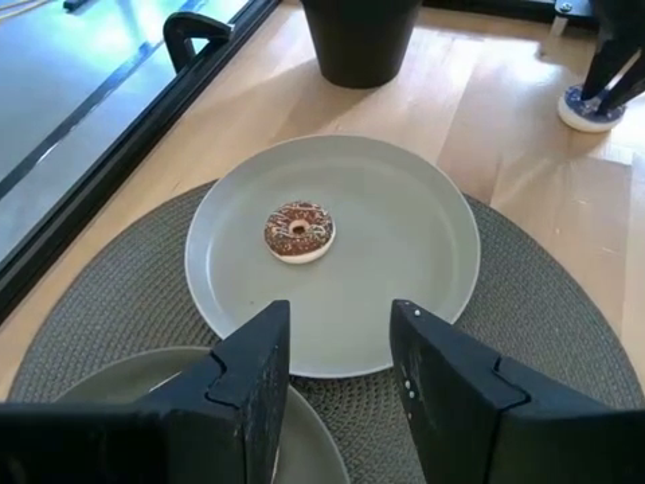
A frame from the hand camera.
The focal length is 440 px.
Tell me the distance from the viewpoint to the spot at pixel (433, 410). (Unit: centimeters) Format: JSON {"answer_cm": 8.0}
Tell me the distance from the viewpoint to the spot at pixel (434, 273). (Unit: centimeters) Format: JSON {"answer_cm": 29.1}
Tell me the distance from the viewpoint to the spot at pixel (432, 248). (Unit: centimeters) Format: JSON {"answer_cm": 30.3}
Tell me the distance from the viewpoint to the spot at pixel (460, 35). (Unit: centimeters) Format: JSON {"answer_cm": 46.6}
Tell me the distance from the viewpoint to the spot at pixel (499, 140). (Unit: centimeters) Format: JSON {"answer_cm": 37.2}
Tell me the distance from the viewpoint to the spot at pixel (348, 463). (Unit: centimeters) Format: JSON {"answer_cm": 23.1}
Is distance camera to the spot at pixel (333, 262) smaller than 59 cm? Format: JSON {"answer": true}
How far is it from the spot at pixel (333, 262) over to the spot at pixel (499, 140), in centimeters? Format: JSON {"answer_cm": 18.5}
